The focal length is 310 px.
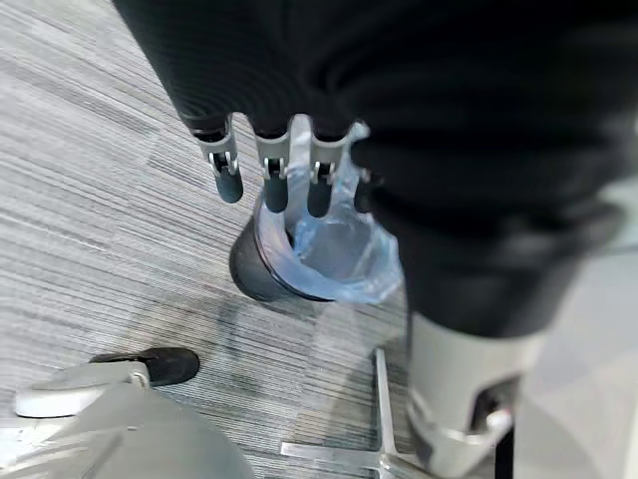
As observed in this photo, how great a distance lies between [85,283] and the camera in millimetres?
510

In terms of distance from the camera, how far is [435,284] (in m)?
0.064

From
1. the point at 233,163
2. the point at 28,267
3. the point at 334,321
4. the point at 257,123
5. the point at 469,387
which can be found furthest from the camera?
the point at 334,321

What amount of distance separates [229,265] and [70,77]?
432mm

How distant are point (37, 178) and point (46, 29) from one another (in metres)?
0.281

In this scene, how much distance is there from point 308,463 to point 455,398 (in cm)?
64.5

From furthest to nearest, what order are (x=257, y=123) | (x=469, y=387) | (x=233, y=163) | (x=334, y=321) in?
(x=334, y=321) → (x=233, y=163) → (x=257, y=123) → (x=469, y=387)

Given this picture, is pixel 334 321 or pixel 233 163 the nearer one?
pixel 233 163

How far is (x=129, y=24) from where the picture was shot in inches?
2.65

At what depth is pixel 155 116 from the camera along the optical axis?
59.5 cm

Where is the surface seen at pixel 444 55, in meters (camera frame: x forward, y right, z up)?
(0.046, 0.017, 0.030)

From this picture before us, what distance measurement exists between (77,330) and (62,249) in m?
0.133

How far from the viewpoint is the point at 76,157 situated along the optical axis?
53.4 cm

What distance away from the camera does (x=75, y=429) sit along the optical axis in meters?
0.190

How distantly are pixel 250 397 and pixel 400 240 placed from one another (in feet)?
1.970

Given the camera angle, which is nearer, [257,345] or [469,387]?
[469,387]

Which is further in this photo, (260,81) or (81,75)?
(81,75)

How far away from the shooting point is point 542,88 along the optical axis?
43 millimetres

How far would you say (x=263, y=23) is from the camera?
2.35 inches

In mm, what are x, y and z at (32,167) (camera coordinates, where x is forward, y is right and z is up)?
(508, -479, 148)

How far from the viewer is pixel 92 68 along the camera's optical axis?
1.855 ft

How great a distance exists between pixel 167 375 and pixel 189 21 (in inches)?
21.87

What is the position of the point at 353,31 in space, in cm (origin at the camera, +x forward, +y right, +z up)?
(4.9, 0.4, 3.5)
